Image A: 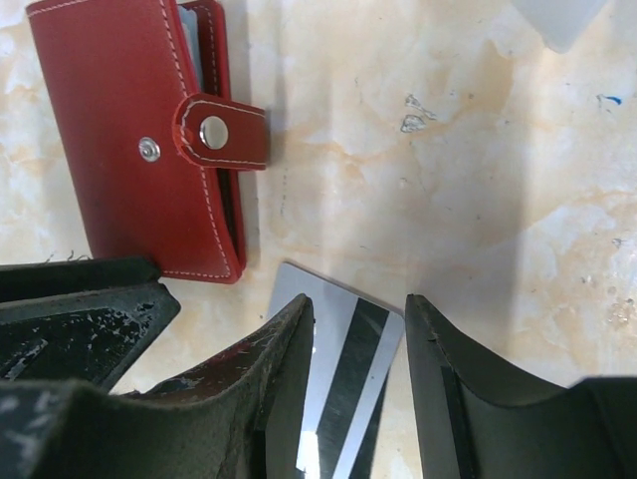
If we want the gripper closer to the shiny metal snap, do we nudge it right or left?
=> Left
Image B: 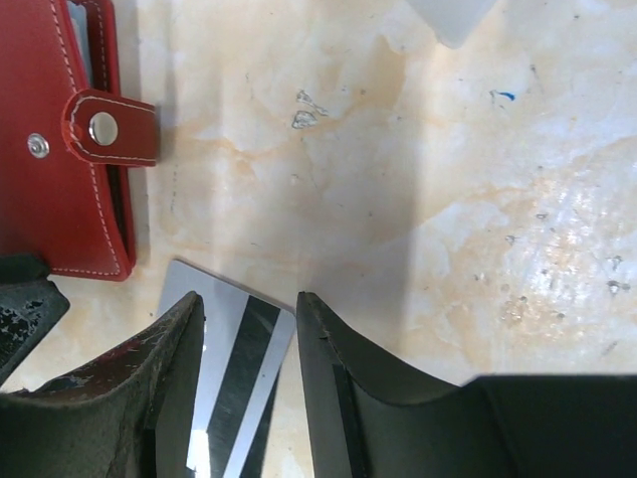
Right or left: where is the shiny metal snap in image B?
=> Left
